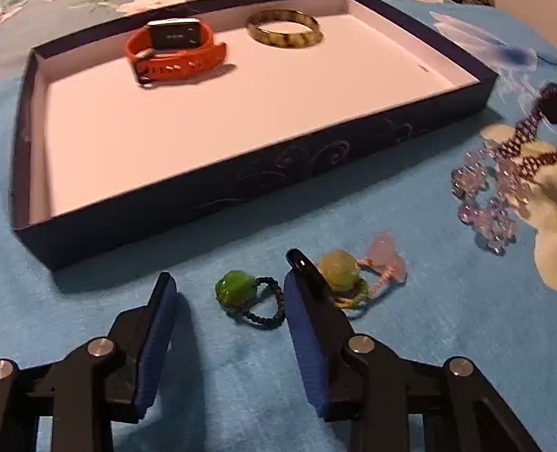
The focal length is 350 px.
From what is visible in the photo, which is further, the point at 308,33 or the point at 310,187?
the point at 308,33

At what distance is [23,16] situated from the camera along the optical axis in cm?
37.6

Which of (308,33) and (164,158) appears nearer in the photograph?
(164,158)

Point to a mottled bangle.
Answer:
(284,28)

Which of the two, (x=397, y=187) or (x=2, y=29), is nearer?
(x=397, y=187)

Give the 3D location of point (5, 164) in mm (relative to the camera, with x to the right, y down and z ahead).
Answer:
(-160, -33, 154)

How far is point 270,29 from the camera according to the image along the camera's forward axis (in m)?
0.256

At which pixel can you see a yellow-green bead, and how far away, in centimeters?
[339, 271], 12.9 centimeters

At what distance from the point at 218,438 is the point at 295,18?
308 millimetres

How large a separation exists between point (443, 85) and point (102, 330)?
0.884 feet

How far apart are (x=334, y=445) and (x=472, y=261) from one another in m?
0.101

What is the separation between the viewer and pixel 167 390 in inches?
4.16

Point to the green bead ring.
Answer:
[244,297]

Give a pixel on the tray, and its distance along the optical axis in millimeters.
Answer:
[224, 190], 140 millimeters

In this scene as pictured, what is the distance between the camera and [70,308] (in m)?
0.117

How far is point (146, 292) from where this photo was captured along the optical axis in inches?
4.98

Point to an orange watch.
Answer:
[177,56]

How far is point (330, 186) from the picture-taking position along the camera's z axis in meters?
0.164

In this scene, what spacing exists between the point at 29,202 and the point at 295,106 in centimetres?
15.3

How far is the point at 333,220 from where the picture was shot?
15.3 centimetres

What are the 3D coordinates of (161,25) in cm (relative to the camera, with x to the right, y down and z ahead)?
(-8.3, -14.8, 21.3)

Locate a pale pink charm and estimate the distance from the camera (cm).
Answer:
(384, 260), 13.3 cm

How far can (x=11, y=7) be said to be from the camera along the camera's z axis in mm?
451
